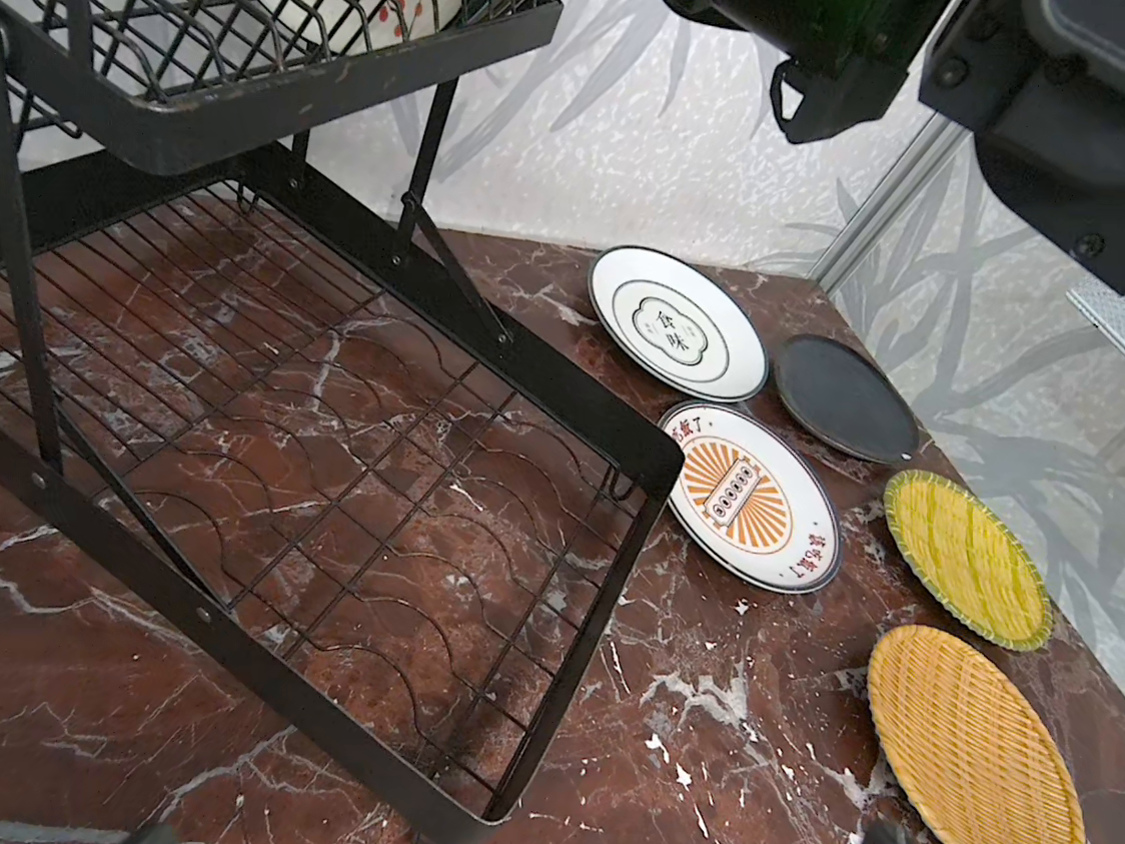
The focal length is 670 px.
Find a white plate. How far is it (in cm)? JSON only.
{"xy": [748, 496], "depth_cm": 57.4}
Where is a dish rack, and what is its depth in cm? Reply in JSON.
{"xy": [227, 366], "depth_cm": 44.9}
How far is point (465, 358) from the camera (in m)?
0.545
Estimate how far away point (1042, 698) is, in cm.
58.2
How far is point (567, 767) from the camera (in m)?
0.381
